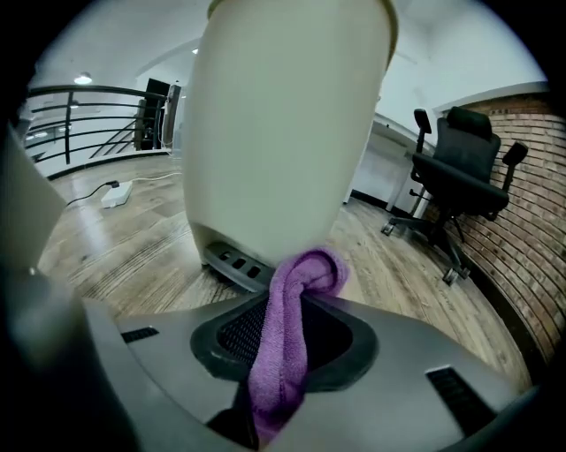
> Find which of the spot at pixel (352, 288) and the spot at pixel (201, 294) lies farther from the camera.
the spot at pixel (352, 288)
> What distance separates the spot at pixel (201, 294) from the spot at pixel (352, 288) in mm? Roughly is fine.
about 269 mm
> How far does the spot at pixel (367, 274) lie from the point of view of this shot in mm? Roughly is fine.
about 292 mm
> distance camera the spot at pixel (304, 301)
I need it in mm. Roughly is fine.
about 94 mm
